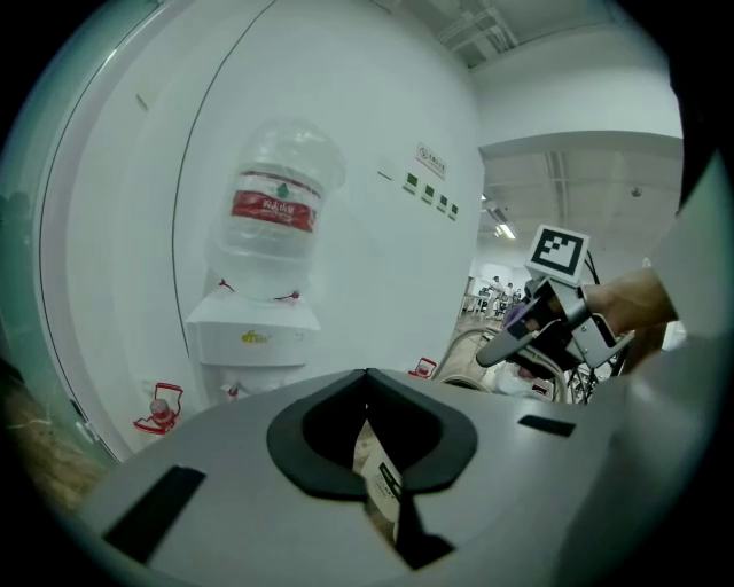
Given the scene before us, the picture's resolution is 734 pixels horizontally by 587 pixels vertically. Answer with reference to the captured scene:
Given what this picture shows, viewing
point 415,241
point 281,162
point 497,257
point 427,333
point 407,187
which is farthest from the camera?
point 497,257

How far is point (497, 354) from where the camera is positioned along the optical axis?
0.17 metres

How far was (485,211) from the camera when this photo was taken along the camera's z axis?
3171mm

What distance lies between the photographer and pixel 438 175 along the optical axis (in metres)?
0.82

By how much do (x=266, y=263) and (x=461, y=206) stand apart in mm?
1169

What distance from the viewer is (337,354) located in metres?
0.77

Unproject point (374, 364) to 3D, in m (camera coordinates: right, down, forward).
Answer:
(0.048, 0.402, 0.910)

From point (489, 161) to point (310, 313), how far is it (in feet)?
5.85

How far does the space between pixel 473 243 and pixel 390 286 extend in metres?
0.83

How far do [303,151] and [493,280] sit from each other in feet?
21.15

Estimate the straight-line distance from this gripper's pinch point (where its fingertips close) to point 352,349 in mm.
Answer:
735

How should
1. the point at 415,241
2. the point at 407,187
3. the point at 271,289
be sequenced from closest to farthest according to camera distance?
the point at 271,289, the point at 407,187, the point at 415,241

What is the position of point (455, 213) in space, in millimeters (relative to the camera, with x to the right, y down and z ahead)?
(567, -489, 967)

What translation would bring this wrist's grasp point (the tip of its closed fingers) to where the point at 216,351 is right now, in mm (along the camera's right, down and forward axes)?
(-315, 71, 171)

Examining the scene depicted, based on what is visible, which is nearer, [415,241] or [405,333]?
[415,241]

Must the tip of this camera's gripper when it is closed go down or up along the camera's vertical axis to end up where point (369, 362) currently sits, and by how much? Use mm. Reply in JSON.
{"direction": "down", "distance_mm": 332}

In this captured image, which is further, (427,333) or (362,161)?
(427,333)

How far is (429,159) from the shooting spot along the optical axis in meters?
0.77

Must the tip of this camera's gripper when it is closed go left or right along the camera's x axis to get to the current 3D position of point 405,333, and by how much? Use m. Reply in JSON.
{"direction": "right", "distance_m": 0.222}

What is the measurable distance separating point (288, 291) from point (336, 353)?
1.479 ft

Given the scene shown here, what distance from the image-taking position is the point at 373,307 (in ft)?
2.65

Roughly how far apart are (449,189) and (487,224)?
13.539ft

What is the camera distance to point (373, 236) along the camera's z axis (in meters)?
0.71

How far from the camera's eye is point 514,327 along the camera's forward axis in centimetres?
16.4

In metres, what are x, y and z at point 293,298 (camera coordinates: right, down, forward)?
(-0.195, 0.020, 0.444)

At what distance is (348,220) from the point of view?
64.0 cm
